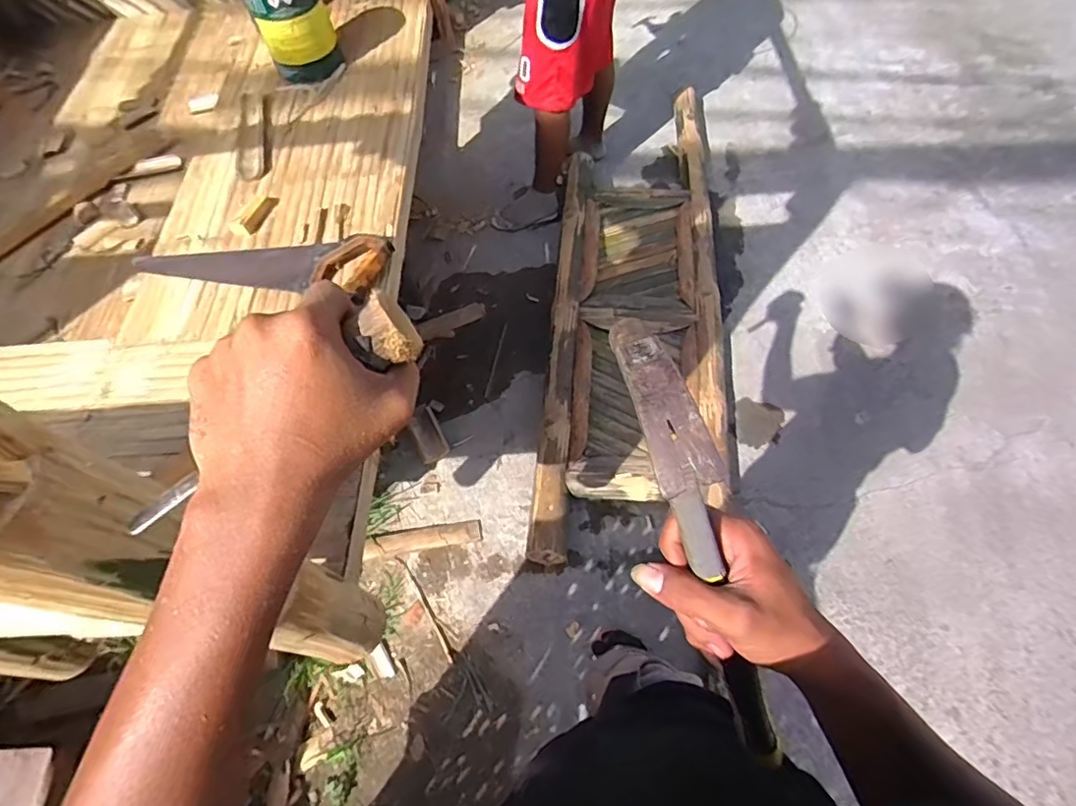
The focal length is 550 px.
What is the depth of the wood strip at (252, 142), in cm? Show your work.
Edge pixels: (251, 92), (250, 181)
True span ≈ 19.6 cm
Span in the image = √((251 − 250)² + (181 − 92)²) = 89 px
Distance from the camera = focal length × true span ÷ span in the image = 550 × 19.6 ÷ 89 = 121.1 cm
